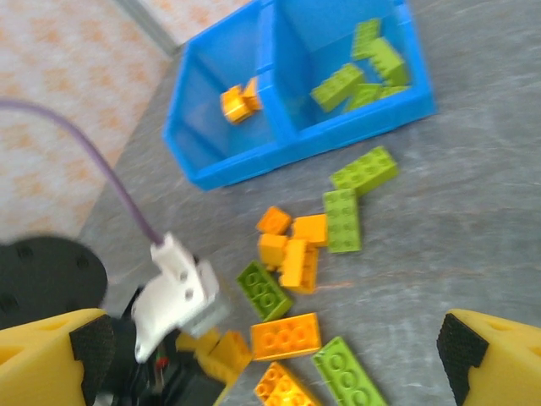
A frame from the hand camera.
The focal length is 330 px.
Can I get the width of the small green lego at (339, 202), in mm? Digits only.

31

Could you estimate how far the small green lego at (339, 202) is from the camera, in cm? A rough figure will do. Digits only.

34

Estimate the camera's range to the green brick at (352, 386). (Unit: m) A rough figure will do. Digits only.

0.27

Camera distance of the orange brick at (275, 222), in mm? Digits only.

390

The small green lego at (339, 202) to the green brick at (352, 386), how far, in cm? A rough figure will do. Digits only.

17

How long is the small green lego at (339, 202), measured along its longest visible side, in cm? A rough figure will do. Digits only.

6

